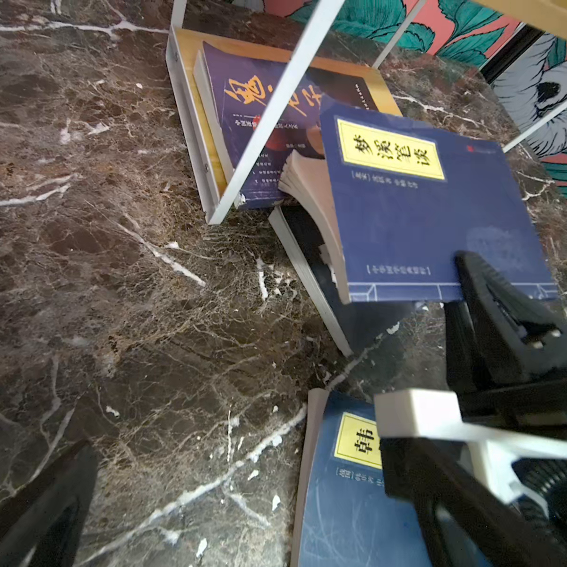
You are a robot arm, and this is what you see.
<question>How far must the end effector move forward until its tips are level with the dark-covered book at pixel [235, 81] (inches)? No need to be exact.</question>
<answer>around 11 in</answer>
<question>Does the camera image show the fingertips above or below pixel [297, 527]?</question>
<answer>above</answer>
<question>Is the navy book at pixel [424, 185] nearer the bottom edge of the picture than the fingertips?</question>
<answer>no</answer>
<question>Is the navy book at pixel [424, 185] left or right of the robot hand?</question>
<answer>right</answer>
